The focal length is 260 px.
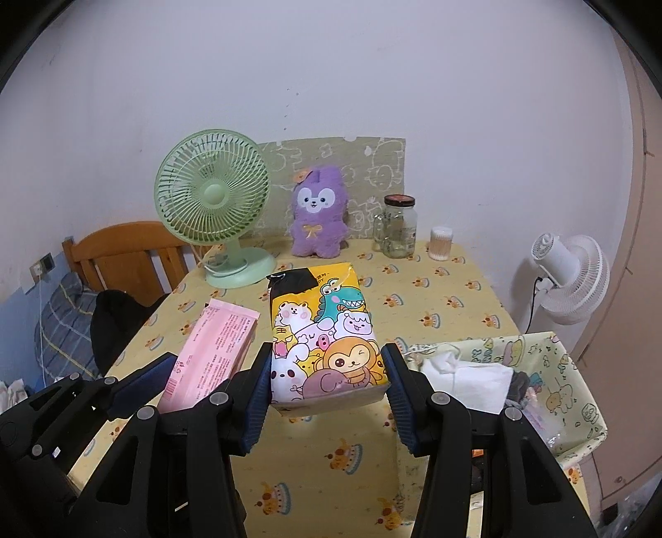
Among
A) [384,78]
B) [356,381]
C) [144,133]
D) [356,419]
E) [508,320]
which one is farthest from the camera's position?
[144,133]

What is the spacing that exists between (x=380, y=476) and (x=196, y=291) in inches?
19.77

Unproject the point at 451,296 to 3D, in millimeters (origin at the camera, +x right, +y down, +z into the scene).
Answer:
(235, 22, 451)

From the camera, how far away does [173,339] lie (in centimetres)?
38.5

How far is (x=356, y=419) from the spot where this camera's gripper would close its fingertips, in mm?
182

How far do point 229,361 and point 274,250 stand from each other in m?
0.56

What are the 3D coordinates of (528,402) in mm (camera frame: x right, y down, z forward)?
(228, 134, 203)

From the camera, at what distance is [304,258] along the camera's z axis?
615 mm

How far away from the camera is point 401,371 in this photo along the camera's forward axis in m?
0.09

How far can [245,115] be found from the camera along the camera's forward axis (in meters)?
0.53

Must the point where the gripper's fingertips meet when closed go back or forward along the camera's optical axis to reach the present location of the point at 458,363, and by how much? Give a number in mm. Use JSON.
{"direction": "forward", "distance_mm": 71}

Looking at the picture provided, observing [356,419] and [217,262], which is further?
[217,262]

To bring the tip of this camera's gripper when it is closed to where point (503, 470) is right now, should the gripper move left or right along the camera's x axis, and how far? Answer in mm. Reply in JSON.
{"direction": "right", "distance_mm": 47}

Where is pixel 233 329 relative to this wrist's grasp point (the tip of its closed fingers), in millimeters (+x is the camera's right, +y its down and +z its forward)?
(-57, -10, 13)

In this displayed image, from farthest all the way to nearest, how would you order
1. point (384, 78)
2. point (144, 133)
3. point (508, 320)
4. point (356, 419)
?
point (144, 133), point (384, 78), point (508, 320), point (356, 419)

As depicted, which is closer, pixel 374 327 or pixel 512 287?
pixel 374 327

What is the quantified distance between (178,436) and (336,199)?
0.57 metres

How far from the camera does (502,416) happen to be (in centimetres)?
6.2

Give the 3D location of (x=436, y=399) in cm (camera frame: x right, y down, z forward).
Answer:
(3.6, 3.8, 7.4)

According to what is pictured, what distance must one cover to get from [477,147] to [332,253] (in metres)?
0.49

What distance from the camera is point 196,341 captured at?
135mm

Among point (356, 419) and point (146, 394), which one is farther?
point (356, 419)

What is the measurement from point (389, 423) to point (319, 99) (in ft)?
2.20

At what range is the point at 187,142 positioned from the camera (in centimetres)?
32.6

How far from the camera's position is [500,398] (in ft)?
0.56

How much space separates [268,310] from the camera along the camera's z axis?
0.45 meters

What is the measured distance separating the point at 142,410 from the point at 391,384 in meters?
0.10
